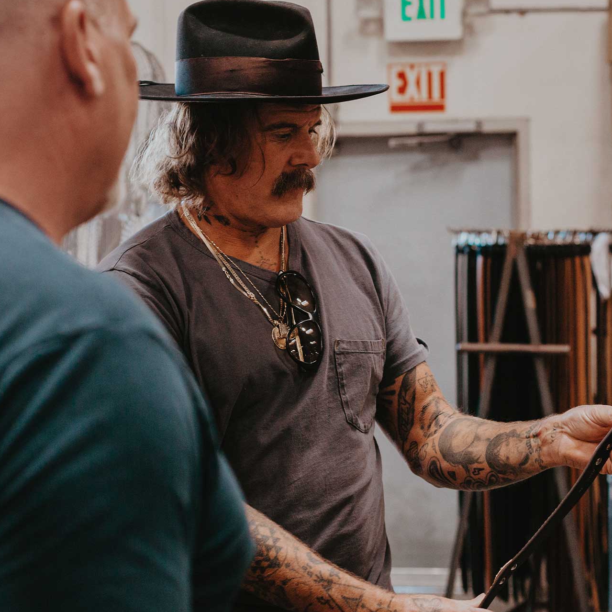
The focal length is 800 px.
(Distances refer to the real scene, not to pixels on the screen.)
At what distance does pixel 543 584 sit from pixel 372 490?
2537mm

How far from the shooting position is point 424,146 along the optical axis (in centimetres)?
396

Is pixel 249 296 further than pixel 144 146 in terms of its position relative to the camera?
No

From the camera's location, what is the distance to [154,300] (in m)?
1.16

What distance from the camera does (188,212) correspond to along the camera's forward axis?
4.40 feet

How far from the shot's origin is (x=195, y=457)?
1.54 feet

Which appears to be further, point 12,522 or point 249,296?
point 249,296

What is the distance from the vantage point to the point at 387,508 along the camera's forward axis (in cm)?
402

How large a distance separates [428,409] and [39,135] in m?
1.02

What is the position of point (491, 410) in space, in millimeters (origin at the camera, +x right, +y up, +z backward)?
(711, -402, -3095)

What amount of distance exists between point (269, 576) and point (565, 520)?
217 cm

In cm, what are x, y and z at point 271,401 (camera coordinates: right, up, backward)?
(-5, -14, -122)

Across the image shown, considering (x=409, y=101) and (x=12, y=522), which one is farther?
(x=409, y=101)

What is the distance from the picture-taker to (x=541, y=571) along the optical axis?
3.36m

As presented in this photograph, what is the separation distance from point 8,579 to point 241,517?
16 cm

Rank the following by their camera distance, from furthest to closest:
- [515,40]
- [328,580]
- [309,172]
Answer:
[515,40], [309,172], [328,580]

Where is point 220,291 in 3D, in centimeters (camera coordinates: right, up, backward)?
(-13, 2, -124)

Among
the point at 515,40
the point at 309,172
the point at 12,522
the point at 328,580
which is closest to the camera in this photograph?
the point at 12,522

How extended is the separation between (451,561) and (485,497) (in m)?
0.30

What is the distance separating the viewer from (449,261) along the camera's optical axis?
13.1ft

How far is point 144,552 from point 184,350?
0.77 metres

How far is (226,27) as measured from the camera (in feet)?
4.37

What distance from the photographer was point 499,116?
388 centimetres
